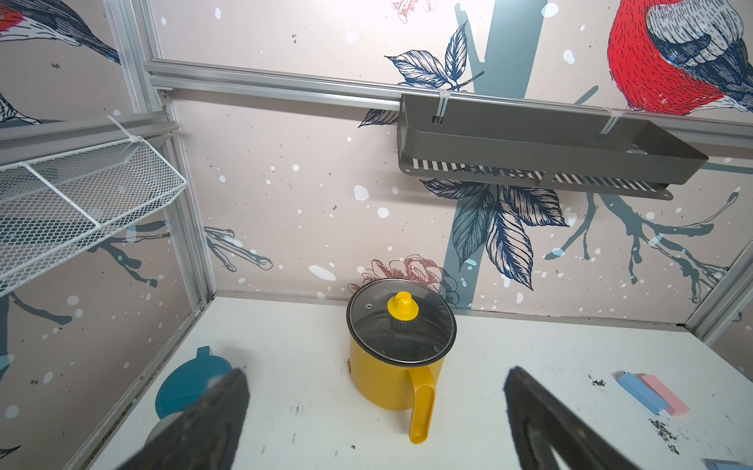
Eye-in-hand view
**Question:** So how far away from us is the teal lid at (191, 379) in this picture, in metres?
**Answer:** Around 0.345 m

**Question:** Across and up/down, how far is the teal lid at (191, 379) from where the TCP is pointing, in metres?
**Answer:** 0.239 m to the left and 0.232 m down

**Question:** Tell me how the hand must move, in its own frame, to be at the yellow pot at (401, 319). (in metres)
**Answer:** 0.040 m to the right, 0.203 m down and 0.235 m forward

